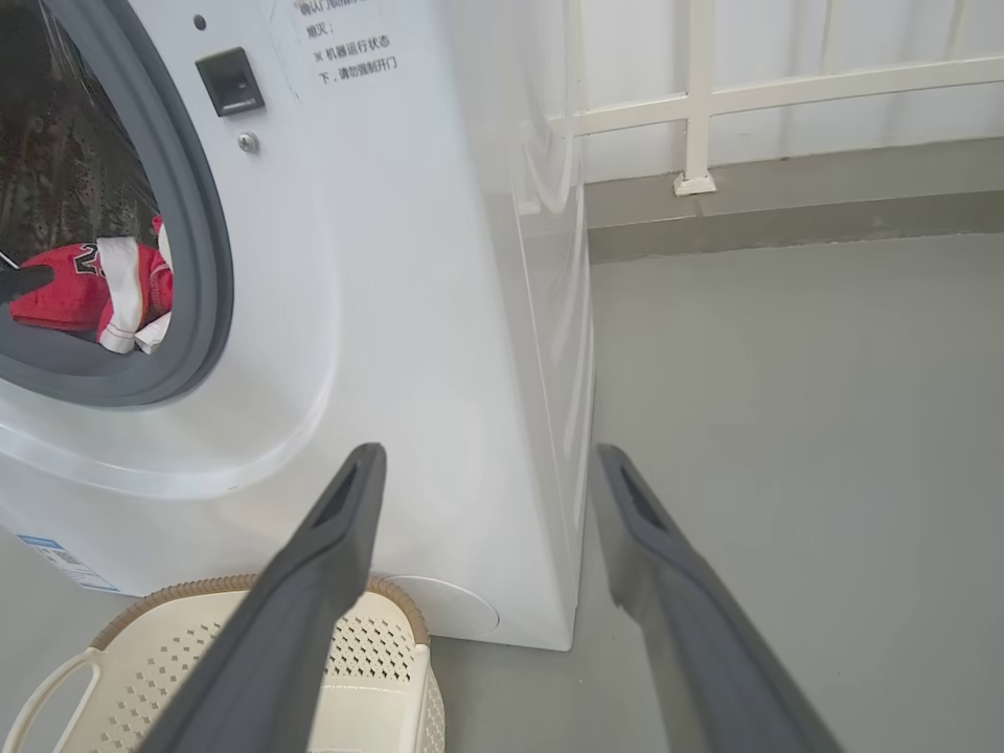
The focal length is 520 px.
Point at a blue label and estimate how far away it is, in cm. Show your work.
Position in the image: (64, 558)
Opposite edges: (30, 535), (104, 591)
Size in pixels = sqrt((104 - 30)^2 + (591 - 535)^2) = 93 px
True size: about 10.1 cm
Distance = focal length * true size / size in pixels = 520 * 10.1 / 93 = 56.5 cm
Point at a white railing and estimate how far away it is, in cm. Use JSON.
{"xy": [848, 83], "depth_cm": 75.9}
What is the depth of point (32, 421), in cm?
37.8
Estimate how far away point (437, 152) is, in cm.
17.4
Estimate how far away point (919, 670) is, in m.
0.358
